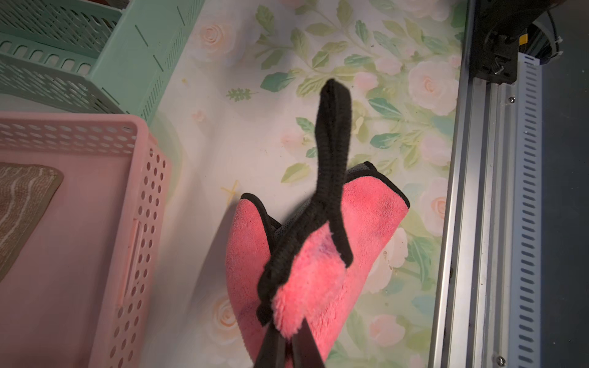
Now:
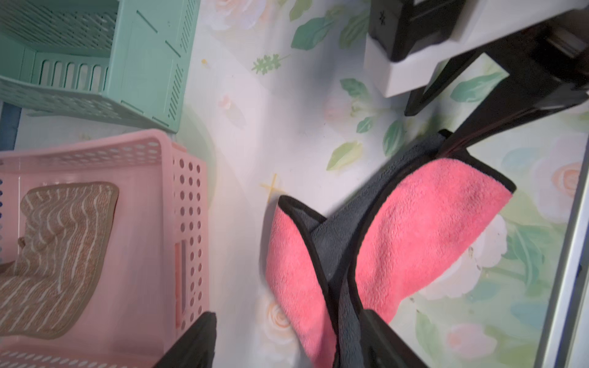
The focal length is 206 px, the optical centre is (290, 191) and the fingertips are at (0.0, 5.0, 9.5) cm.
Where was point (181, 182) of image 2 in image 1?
[147, 168]
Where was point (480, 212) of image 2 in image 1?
[390, 217]
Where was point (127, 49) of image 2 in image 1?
[119, 49]
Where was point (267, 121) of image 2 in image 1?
[235, 137]
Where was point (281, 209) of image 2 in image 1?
[246, 198]
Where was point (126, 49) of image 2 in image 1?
[119, 49]
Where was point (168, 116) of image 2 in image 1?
[141, 115]
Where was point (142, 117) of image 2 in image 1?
[116, 108]
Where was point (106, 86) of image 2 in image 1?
[91, 72]
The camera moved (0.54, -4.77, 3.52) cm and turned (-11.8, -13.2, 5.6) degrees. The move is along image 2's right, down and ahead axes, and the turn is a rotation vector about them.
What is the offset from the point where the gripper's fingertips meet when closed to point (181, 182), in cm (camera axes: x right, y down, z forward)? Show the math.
Same point in image 1: (147, 168)
Lens distortion: small
With the camera's turn undone = (147, 168) rotated by (11.8, 13.2, -5.6) degrees = (202, 140)
Shift in y = 140 − 182 = -42 px
Pixels from centre = 140 − 191 = -51 px
Depth = (focal length × move down − pixels from centre × move ahead) / shift = (206 × (-4.77) − (-51) × 3.52) / (-42) = (-982.62 − (-179.52)) / (-42) = -803.1 / (-42) = 19.1 cm
Right of the camera = (x − centre x) × depth / focal length = (181 − 290) × 19.1 / 206 = -10.1 cm
Down from the camera = (y − centre y) × depth / focal length = (182 − 191) × 19.1 / 206 = -0.8 cm
From the fingertips = (right, down, depth) − fingertips = (-10.1, -0.8, 19.1) − (0.0, 5.0, 9.5) = (-10.1, -5.8, 9.6) cm
Is that point where the fingertips would close? no
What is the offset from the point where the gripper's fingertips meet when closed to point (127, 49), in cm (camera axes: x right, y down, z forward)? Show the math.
Same point in image 1: (119, 49)
Lens distortion: small, but non-square pixels can throw off triangulation
Estimated depth ≈ 18.3 cm
Right of the camera ≈ -14.5 cm
Down from the camera ≈ -11.8 cm
From the fingertips = (right, down, depth) − fingertips = (-14.5, -11.8, 18.3) − (0.0, 5.0, 9.5) = (-14.5, -16.8, 8.8) cm
Is that point where the fingertips would close? no
